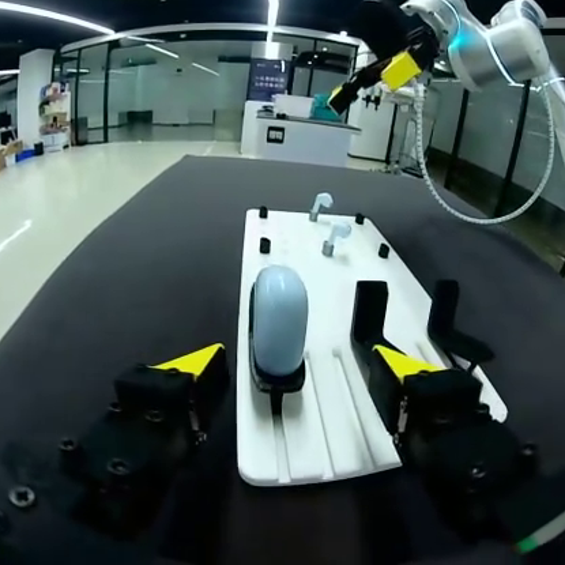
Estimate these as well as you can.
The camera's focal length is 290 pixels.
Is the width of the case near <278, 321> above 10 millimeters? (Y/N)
Y
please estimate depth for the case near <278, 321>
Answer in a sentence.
From the viewpoint of this photo, the case near <278, 321> is 0.114 meters away.
